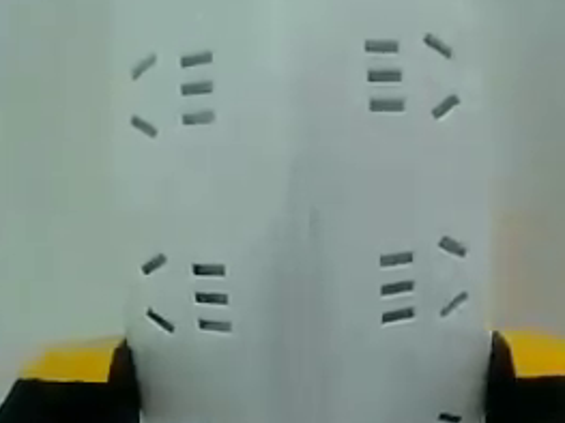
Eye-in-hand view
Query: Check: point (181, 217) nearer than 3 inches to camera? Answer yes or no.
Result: No
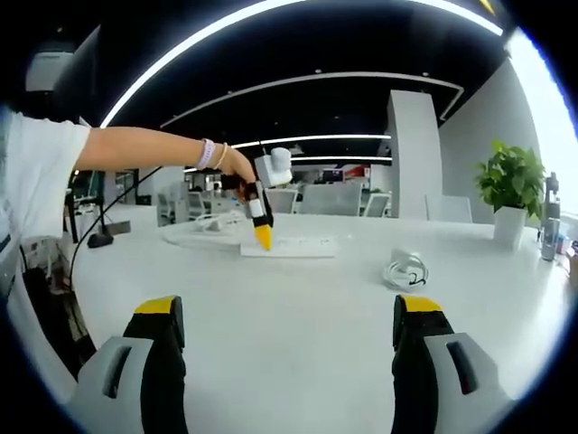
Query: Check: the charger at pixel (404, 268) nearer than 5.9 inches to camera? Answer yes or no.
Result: No
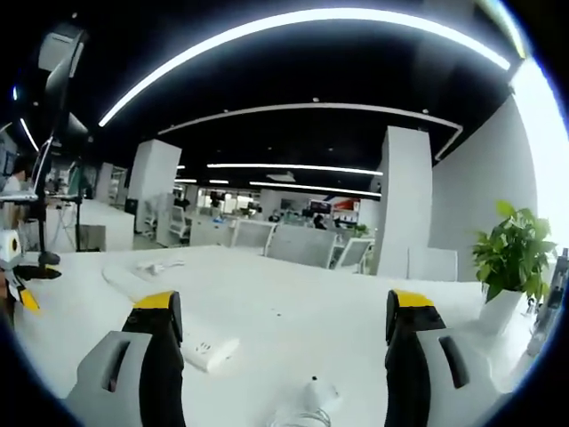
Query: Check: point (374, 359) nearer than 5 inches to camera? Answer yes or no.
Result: No
